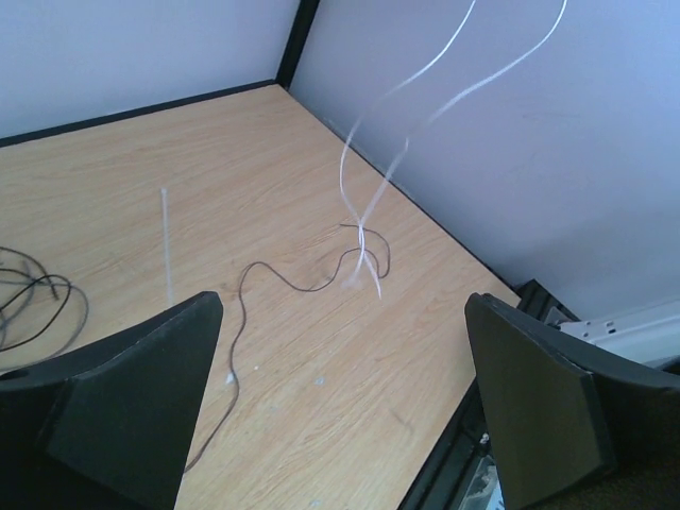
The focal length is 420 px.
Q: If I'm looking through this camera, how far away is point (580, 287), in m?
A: Close to 0.816 metres.
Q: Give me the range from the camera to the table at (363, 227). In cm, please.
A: The depth is 76.3 centimetres.
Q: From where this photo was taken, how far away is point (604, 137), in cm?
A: 67.7 centimetres.
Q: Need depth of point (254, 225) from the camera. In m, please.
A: 0.664 metres, roughly.
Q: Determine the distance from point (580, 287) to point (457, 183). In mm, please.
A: It's about 319 millimetres.
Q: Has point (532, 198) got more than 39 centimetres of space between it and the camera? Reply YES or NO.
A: YES
